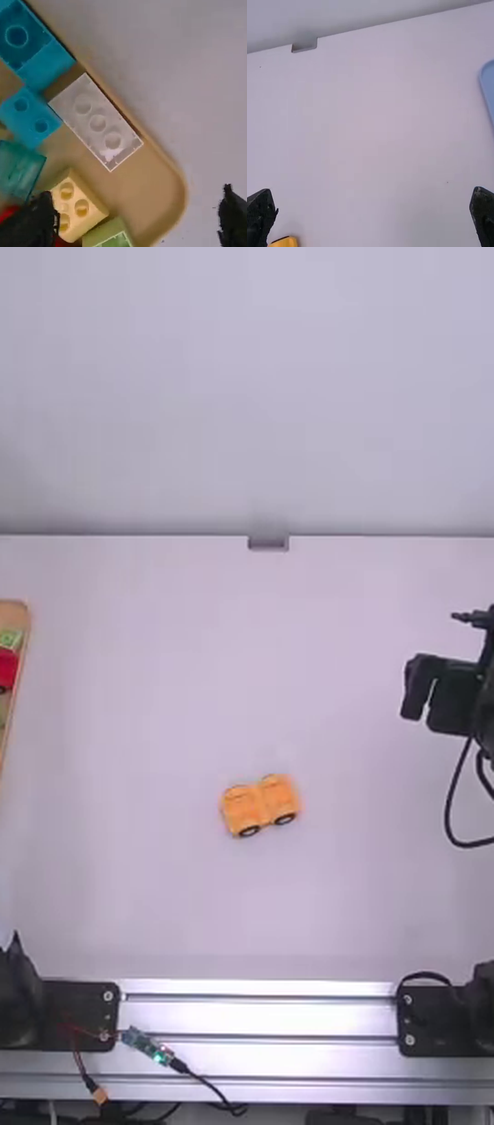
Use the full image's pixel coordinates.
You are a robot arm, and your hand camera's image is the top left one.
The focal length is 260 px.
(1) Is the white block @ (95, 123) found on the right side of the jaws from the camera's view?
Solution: No.
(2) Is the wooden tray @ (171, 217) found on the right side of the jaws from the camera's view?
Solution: Yes.
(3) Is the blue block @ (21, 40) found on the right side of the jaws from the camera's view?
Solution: No.
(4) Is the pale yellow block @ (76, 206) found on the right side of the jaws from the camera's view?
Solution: No.
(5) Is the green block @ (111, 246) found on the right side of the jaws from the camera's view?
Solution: No.
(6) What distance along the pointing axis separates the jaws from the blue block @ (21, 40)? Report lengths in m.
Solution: 0.087 meters.
